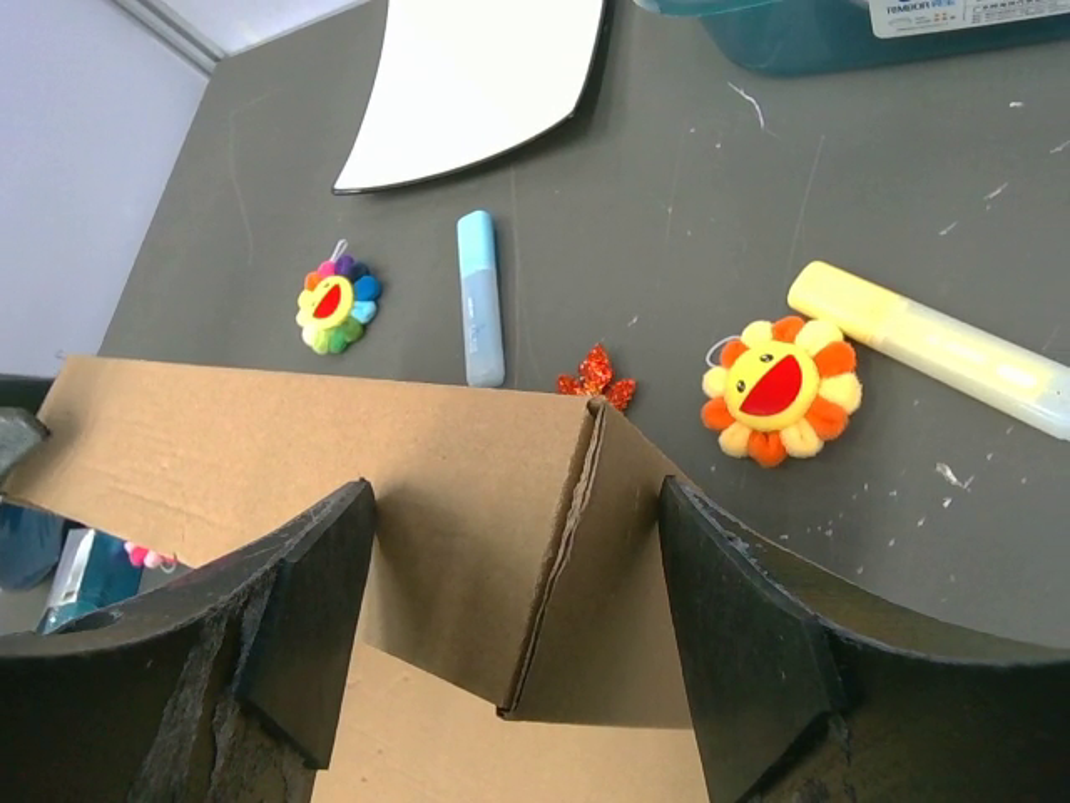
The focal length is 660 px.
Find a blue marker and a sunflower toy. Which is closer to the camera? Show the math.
Blue marker: at (485, 355), depth ≈ 37.3 cm
Sunflower toy: at (786, 388), depth ≈ 26.8 cm
Comparison: 26.8 < 37.3
Closer: sunflower toy
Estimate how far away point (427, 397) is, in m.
0.15
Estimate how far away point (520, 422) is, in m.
0.14
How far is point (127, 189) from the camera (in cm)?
74.6
